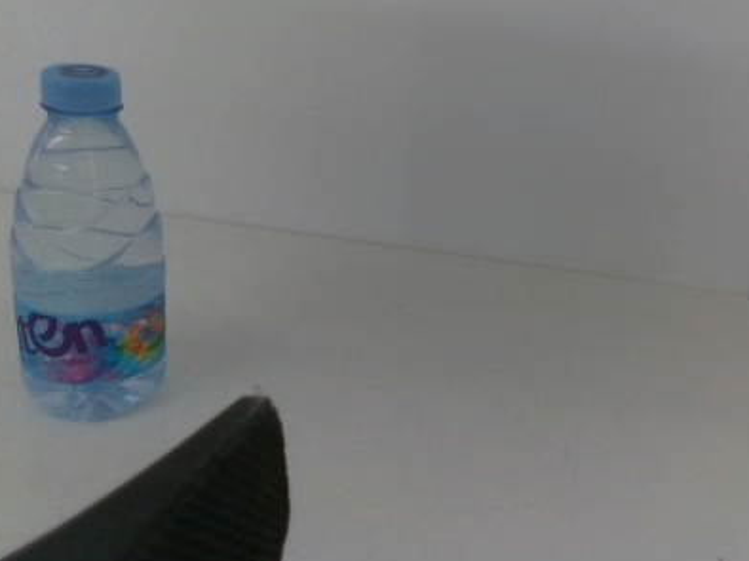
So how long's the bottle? 0.165 m
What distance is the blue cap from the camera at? 0.367 m
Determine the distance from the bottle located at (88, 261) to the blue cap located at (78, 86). 0.077 m
